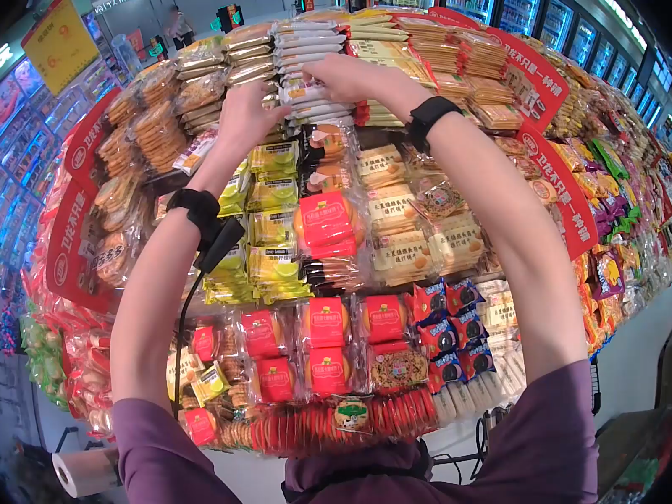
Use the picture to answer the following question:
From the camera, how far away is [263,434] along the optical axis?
32.3cm

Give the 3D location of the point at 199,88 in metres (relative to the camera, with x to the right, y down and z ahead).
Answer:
(-0.221, -0.272, 0.322)

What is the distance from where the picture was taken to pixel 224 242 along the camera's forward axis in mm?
268

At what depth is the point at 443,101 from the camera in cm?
20.1

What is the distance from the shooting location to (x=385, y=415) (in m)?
0.34

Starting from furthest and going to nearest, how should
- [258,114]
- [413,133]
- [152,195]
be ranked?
[152,195] > [258,114] > [413,133]

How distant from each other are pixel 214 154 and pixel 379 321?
31.5cm

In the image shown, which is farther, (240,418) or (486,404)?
(240,418)

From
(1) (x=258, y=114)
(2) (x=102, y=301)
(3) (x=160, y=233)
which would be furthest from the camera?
(2) (x=102, y=301)

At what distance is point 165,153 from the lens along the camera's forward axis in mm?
355

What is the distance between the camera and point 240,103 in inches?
9.91

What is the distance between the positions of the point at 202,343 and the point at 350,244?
333mm

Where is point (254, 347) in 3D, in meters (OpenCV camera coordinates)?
(-0.124, 0.146, 0.363)

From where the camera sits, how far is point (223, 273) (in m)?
0.33

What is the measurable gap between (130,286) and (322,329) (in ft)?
0.89

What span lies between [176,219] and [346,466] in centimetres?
45.6

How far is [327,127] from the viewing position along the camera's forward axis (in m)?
0.37

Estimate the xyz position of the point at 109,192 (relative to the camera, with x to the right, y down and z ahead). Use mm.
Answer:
(-372, -103, 297)

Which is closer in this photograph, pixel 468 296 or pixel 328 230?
pixel 328 230

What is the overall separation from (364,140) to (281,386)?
427 millimetres

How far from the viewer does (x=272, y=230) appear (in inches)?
14.01

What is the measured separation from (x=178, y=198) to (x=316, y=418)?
0.36m

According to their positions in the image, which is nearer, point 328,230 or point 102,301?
point 328,230
